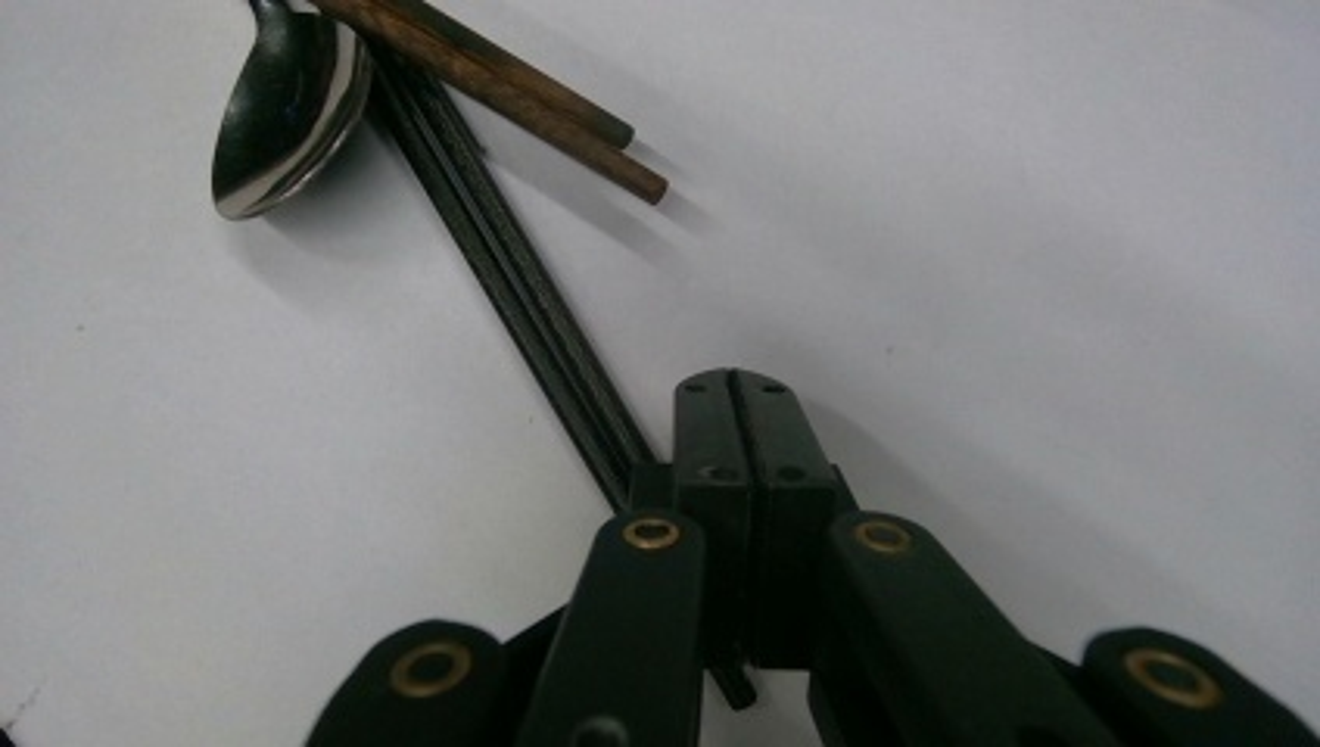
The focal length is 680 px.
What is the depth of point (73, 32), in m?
0.133
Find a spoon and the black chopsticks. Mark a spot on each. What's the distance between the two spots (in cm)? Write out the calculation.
Spoon: at (281, 107), depth: about 10.8 cm
Black chopsticks: at (515, 266), depth: about 11.9 cm
Offset in the image plane: about 4.3 cm
Depth offset = 11.9 - 10.8 = 1.1 cm
Total distance = sqrt(offset in the image plane^2 + depth offset^2) = sqrt(4.3^2 + 1.1^2) = 4.4 cm
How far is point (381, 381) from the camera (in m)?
0.115
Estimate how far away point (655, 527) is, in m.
0.070
